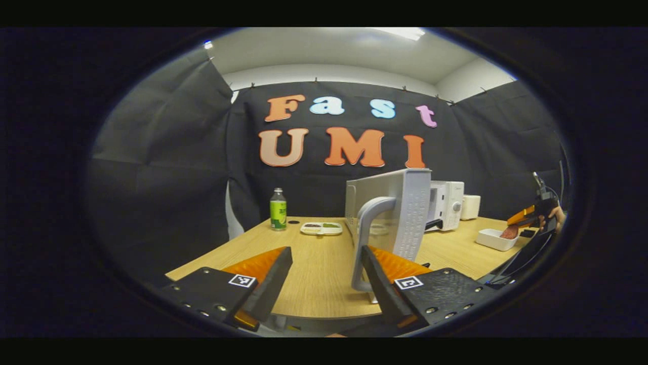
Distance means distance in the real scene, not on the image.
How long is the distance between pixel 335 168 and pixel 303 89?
29.28 inches

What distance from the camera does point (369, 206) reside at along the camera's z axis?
15.9 cm

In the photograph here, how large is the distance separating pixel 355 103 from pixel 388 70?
4.479 feet

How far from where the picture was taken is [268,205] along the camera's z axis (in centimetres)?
100.0

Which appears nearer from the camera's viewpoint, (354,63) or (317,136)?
(317,136)

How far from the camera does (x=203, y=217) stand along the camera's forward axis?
69.8 cm

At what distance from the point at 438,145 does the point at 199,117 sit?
1.652 m

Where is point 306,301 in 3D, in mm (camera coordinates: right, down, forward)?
(-29, 211, 193)

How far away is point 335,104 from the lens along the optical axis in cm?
100.5

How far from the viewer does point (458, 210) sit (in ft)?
1.525

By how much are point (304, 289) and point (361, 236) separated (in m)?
0.185

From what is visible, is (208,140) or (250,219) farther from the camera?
(250,219)

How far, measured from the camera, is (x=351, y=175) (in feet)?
3.186

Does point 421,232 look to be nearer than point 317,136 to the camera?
Yes

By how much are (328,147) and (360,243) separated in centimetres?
88.3

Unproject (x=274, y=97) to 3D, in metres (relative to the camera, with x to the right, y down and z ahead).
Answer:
(-0.375, -0.740, 1.000)

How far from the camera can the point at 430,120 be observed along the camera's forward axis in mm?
1001

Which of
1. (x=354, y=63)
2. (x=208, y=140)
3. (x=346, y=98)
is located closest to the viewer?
(x=208, y=140)

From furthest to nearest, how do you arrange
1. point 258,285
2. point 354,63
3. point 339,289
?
1. point 354,63
2. point 339,289
3. point 258,285

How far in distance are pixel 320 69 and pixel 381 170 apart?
1.510 m

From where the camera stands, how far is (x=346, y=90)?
1.019 meters

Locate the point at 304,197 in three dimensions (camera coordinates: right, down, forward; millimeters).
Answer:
(-126, 88, 979)

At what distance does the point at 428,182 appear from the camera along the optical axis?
0.468 feet
